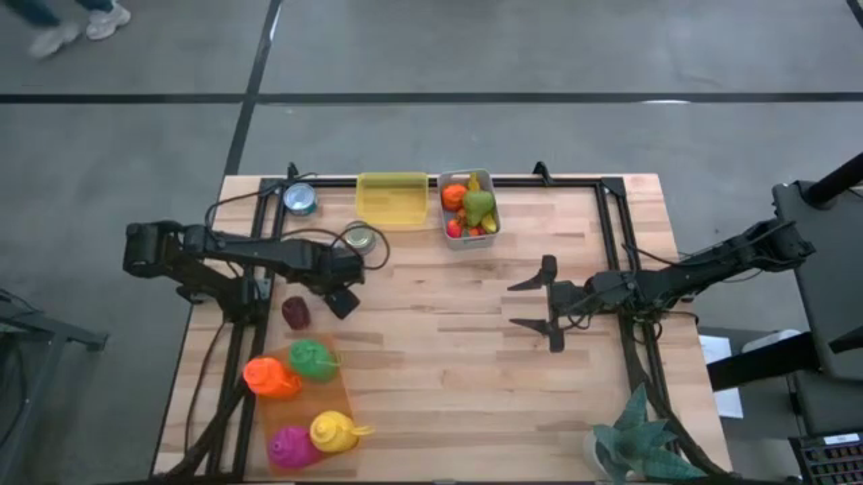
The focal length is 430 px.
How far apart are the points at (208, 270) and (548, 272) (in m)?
0.659
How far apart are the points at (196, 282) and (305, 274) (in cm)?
20.2
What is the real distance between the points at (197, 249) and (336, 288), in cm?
34.4
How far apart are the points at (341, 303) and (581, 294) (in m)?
0.504
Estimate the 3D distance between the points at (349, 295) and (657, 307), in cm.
64.8
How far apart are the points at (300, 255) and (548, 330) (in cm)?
48.9
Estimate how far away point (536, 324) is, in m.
0.834
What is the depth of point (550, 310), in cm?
84.9
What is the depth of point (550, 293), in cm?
84.8
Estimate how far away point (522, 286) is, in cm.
87.1
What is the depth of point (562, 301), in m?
0.777
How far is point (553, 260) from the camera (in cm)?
86.1
